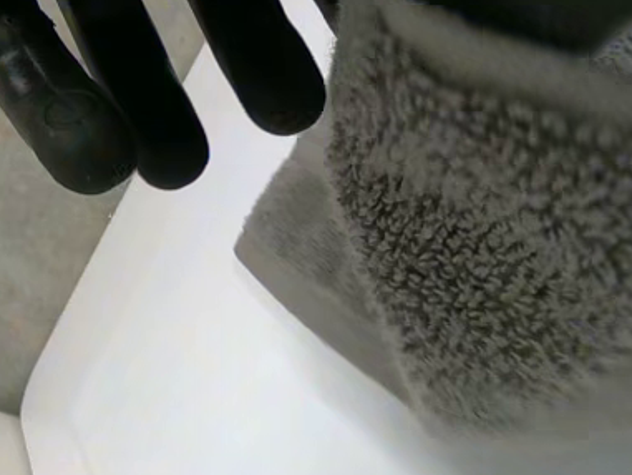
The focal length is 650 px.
| measured depth of pixel (155, 421) (centimetres) | 44.5 |
| pixel (405, 435) distance to camera (centimetres) | 30.9 |
| pixel (22, 437) camera distance (centimetres) | 61.6 |
| measured depth of pixel (198, 95) (centimetres) | 63.7 |
| pixel (302, 382)/pixel (17, 239) closer to camera | pixel (302, 382) |
| pixel (15, 283) ↔ pixel (302, 382) distance (centimetres) | 41.3 |
